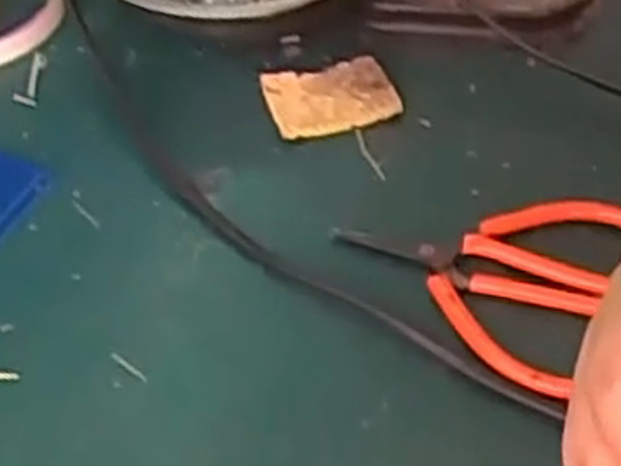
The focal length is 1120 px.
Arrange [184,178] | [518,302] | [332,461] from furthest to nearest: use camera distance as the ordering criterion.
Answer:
[184,178], [518,302], [332,461]

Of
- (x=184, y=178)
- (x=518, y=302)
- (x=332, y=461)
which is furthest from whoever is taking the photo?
(x=184, y=178)

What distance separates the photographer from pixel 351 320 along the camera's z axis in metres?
0.364

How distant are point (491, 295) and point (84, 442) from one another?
137 millimetres

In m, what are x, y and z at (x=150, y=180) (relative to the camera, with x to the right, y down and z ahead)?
(-0.058, -0.019, 0.417)

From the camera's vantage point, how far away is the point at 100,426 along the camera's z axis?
34.5 cm

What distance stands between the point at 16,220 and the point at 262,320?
100 mm

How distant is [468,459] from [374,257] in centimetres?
8.7

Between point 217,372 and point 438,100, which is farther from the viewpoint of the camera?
point 438,100

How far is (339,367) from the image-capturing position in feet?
1.159

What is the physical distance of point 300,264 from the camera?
15.08 inches

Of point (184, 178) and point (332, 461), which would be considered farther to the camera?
point (184, 178)

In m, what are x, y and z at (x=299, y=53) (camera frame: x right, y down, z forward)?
(-0.004, -0.075, 0.471)

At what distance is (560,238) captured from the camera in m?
0.386

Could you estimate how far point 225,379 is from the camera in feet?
1.158

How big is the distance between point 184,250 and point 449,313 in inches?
3.81

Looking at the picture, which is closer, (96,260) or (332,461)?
(332,461)

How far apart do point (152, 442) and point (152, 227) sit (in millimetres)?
90

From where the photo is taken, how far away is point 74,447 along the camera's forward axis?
33.9 cm

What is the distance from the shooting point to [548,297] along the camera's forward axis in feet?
1.200

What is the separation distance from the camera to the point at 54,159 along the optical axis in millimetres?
428

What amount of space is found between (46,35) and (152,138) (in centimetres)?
7.4

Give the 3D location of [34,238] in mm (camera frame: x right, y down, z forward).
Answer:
(-95, 2, 400)
